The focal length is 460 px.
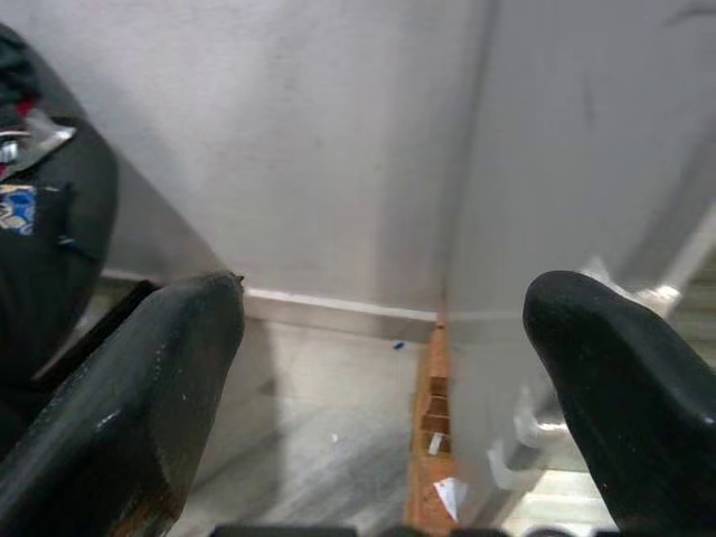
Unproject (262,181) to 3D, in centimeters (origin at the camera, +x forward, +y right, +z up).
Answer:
(76.1, -16.5, 14.5)

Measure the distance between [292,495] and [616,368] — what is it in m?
0.80

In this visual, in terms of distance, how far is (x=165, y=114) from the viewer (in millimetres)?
698

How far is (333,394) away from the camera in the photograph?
2.923 ft

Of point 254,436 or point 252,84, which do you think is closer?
point 252,84

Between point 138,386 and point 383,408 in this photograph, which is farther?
point 383,408

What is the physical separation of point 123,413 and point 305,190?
0.72m

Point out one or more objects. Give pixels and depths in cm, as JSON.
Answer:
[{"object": "white wall", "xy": [335, 147], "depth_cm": 69.2}]

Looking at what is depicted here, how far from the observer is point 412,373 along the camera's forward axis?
36.32 inches

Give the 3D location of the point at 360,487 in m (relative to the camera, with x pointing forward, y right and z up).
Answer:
(0.778, -0.002, -0.371)

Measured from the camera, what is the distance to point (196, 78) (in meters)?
0.65

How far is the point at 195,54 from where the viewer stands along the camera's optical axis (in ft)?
2.05

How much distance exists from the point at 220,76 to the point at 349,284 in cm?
43.3

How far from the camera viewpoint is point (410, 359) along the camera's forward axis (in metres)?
0.94

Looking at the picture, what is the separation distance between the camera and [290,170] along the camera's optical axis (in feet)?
2.42

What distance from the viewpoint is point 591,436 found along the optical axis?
81mm

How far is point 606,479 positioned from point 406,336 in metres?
0.89

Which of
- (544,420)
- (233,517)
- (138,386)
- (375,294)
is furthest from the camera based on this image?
(375,294)
